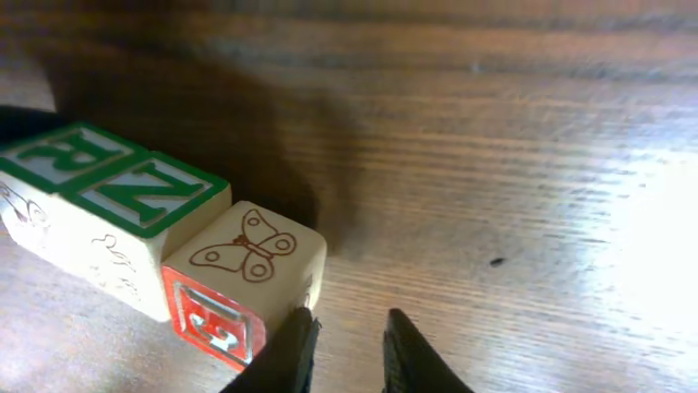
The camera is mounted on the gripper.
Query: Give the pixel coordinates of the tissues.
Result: Not in this picture.
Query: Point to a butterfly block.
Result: column 250, row 253
